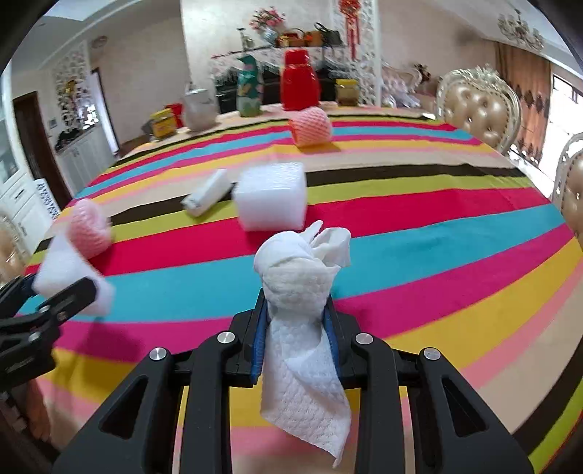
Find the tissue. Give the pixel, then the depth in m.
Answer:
(302,291), 0.098 m

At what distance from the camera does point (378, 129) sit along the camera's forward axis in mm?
500

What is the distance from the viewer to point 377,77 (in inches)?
68.29

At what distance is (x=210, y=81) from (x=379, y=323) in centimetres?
277.7

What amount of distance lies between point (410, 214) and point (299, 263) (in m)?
0.201

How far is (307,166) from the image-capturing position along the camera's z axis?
34.9cm

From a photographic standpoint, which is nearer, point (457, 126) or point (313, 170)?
point (313, 170)

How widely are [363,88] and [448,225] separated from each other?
2535 millimetres

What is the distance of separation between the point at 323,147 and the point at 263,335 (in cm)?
39.6

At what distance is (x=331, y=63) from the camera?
1.972 meters

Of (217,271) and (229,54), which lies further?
(229,54)

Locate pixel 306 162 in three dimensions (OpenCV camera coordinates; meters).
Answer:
(0.021, -0.131, 0.361)

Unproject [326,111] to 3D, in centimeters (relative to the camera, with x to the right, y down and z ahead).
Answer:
(10.9, -43.5, 66.3)

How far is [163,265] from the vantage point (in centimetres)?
21.4

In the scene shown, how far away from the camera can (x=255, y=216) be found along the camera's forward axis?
0.223 metres

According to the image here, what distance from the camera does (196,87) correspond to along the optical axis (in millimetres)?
1983

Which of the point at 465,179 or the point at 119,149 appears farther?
the point at 119,149

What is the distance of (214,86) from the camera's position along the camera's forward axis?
190.1cm
